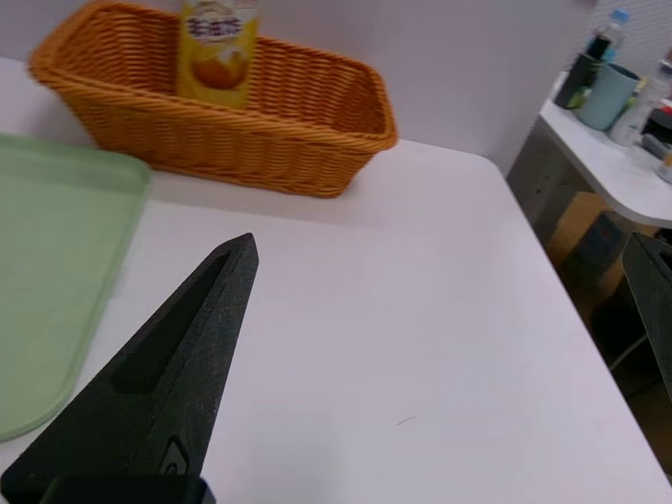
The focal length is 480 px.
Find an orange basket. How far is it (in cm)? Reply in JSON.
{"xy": [290, 145], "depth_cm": 41.0}
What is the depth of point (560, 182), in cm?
98.6
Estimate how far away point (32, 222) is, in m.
0.35
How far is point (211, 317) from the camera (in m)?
0.09
